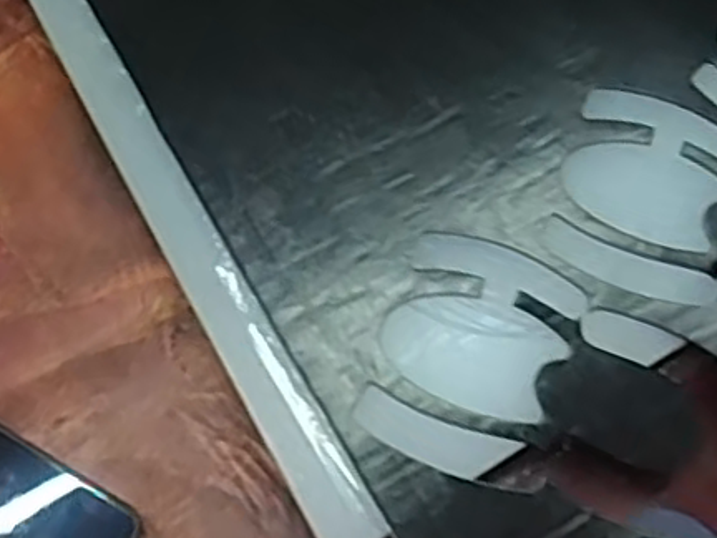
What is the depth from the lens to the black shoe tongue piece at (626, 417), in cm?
43.4
